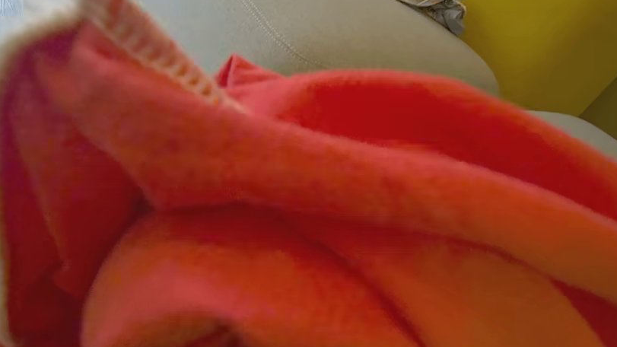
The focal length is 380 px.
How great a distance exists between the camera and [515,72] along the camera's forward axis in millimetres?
771

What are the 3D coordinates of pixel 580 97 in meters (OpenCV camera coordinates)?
(0.618, -0.174, 0.846)

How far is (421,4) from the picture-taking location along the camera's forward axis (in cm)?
73.7

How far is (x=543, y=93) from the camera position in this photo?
2.609 feet

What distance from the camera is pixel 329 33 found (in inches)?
21.39

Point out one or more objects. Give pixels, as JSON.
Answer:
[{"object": "clothing", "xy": [361, 223]}]

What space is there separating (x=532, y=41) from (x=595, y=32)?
11.6 cm

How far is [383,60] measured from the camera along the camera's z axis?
0.552 m

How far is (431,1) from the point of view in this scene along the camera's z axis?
2.390 ft

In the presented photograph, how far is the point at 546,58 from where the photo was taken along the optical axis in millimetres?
742

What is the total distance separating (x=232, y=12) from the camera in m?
0.589

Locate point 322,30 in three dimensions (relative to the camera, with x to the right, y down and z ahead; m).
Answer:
(0.020, -0.203, 0.545)

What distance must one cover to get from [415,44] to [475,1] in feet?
1.069
